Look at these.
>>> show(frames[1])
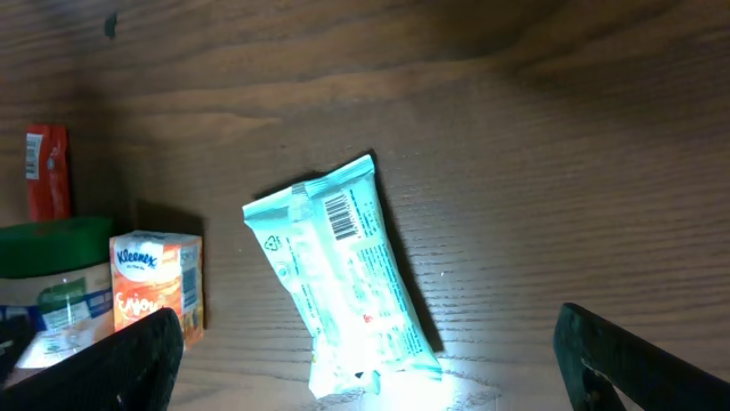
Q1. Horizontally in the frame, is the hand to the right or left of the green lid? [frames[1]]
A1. right

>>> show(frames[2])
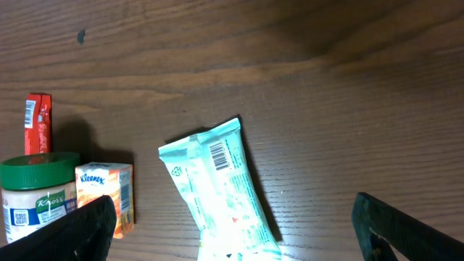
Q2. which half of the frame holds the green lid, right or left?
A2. left

